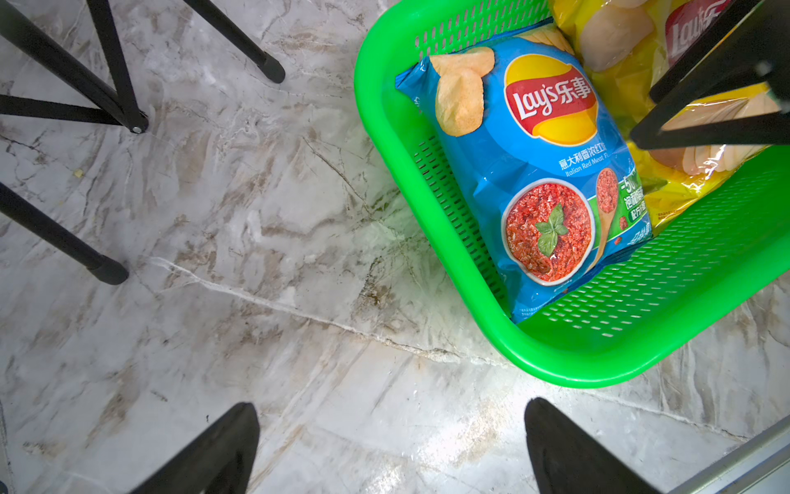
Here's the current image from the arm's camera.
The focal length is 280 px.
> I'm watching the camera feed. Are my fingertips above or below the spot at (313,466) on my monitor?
Above.
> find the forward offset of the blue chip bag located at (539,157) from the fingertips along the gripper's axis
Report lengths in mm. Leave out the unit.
135
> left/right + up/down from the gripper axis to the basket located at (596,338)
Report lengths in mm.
right by 130, down by 35
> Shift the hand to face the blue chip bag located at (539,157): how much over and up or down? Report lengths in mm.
right by 101, up by 59
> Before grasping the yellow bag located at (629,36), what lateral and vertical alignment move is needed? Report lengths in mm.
right by 173, up by 130
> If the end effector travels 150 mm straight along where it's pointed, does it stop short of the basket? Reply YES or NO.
NO.
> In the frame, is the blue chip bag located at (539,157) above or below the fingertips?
Above.
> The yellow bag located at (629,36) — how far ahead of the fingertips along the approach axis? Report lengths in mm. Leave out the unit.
183
